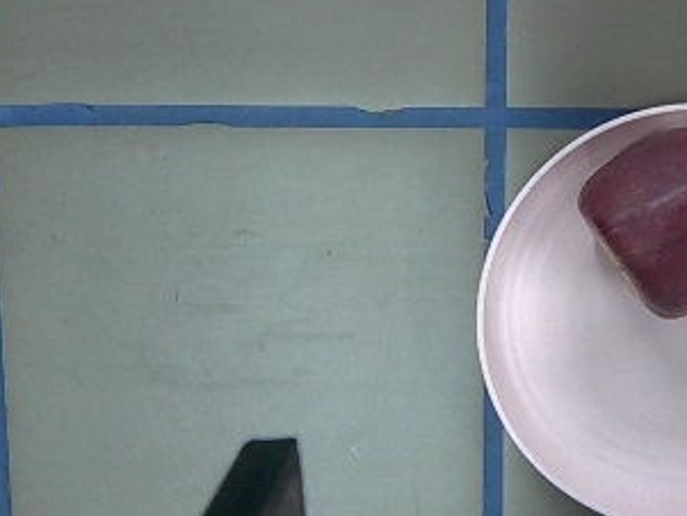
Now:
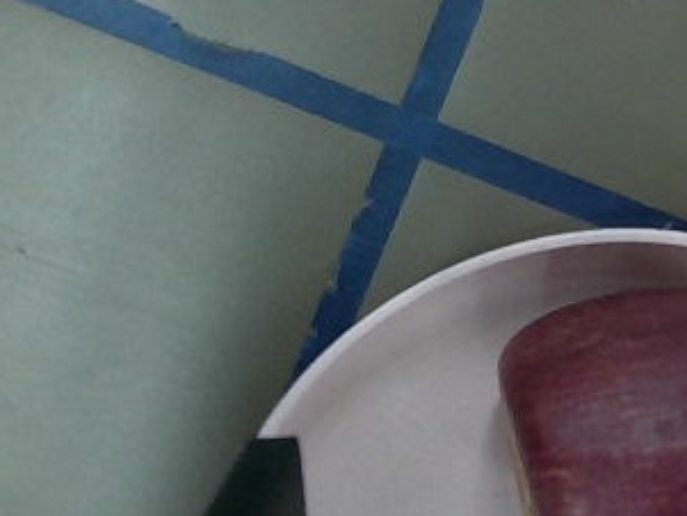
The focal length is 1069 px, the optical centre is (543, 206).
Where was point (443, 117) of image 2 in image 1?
[509, 103]
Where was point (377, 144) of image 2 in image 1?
[481, 130]
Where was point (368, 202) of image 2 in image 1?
[487, 161]
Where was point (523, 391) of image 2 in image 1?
[589, 205]
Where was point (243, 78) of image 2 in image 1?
[403, 124]
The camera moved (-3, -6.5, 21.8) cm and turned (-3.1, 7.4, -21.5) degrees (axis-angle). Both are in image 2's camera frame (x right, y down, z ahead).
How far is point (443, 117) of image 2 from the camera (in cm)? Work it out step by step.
Match in image 1: (509, 103)
Lens distortion: small
With the camera's turn undone = (509, 103) rotated by (3.1, -7.4, 21.5) degrees = (424, 13)
Shift in y = 13 - 117 = -104 px
Pixels from centre = 13 - 206 = -193 px
Depth = (focal length * move down - pixels from centre * move ahead) / shift = (1069 * (-6.5) - (-193) * 21.8) / (-104) = (-6948.5 - (-4207.4)) / (-104) = -2741.1 / (-104) = 26.4 cm
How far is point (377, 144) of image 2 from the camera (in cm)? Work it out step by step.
Match in image 1: (481, 130)
Lens distortion: small
With the camera's turn undone = (481, 130) rotated by (3.1, -7.4, 21.5) degrees = (387, 28)
Shift in y = 28 - 144 = -116 px
Pixels from centre = 28 - 206 = -178 px
Depth = (focal length * move down - pixels from centre * move ahead) / shift = (1069 * (-6.5) - (-178) * 21.8) / (-116) = (-6948.5 - (-3880.4)) / (-116) = -3068.1 / (-116) = 26.4 cm
